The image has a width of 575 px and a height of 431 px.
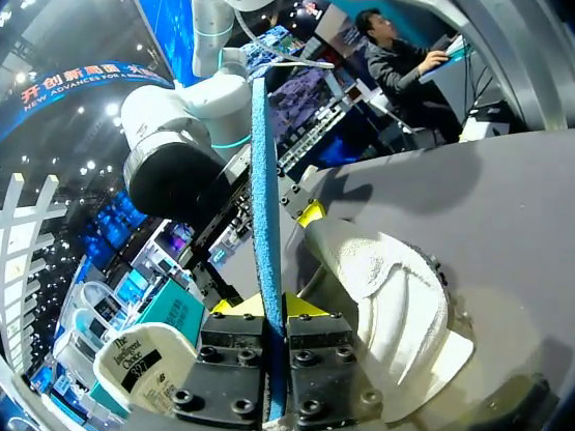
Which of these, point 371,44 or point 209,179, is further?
point 371,44

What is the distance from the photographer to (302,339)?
73mm

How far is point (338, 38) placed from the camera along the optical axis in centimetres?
390.4

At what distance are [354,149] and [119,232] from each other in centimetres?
614.3

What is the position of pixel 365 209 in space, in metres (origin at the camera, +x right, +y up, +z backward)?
(0.126, 0.009, -0.340)

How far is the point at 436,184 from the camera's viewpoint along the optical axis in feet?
0.76

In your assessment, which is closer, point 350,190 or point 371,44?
point 350,190

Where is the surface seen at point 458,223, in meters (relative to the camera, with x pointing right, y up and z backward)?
(0.167, -0.008, -0.166)

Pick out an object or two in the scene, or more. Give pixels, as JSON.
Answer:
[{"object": "shoe", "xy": [396, 308]}, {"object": "insole", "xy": [261, 216]}]

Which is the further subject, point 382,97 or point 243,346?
point 382,97

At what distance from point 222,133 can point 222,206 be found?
0.578ft

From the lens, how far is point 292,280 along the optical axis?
35.2cm

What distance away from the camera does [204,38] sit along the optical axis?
358 millimetres

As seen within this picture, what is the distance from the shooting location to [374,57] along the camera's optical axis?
3.350 ft

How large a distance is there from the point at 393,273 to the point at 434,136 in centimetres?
151.3

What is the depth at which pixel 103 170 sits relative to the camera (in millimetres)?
4174

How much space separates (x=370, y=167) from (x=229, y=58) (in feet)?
1.58

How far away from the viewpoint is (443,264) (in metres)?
0.15
